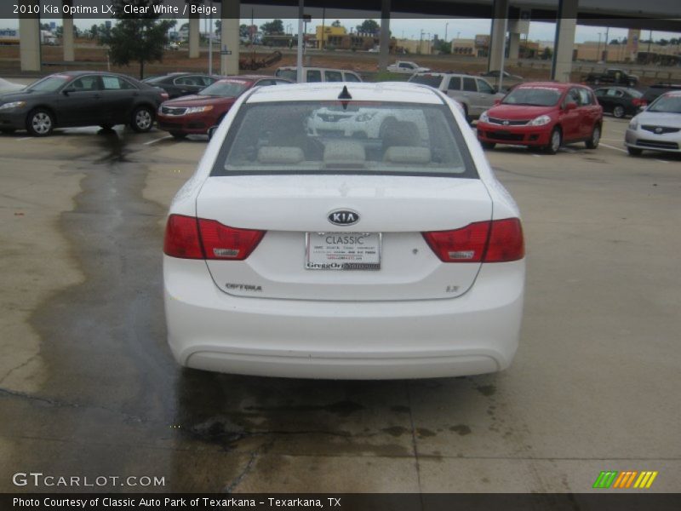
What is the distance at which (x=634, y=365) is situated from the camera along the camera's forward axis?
491 centimetres

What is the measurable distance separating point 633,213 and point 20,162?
990 centimetres

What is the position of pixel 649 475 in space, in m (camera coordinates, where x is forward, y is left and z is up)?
(3.58, -1.42, -1.01)

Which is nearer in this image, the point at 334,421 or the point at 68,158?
the point at 334,421

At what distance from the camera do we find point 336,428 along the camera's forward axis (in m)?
4.01

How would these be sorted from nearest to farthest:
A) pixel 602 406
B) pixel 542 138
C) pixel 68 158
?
1. pixel 602 406
2. pixel 68 158
3. pixel 542 138

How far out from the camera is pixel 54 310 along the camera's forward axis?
5699 millimetres

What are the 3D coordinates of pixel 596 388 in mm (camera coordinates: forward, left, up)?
(4551, -1494, -778)

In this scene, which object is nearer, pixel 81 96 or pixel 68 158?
pixel 68 158

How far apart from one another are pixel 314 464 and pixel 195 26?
237 feet

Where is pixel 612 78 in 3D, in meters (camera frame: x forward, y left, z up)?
(55.19, -19.27, 12.51)

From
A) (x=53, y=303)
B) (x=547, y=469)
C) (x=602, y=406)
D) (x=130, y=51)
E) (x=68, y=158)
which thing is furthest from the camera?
(x=130, y=51)

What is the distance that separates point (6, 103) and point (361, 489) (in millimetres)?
16271

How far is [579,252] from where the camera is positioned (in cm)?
789

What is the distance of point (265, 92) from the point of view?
4.97 meters

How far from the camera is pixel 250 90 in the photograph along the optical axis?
17.2 feet

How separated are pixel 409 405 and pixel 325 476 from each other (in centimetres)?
92

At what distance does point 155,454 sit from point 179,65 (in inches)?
2688

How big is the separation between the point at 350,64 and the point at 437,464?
250ft

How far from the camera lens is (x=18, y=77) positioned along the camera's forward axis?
46.4m

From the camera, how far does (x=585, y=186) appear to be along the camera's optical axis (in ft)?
41.9

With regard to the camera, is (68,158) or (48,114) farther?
(48,114)

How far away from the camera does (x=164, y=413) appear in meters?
4.13
